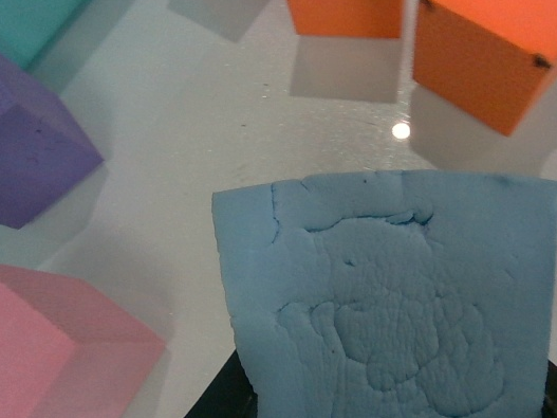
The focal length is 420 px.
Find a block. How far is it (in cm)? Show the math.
Position in the image: (390, 317)
Edge pixels: (230, 316), (551, 316)
Span in the image = 551 - 230 = 321 px
True span ≈ 5.6 cm
Distance = focal length × true span / span in the image = 420 × 5.6 / 321 = 7.3 cm
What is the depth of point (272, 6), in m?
0.26
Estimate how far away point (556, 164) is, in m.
0.21
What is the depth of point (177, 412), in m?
0.20
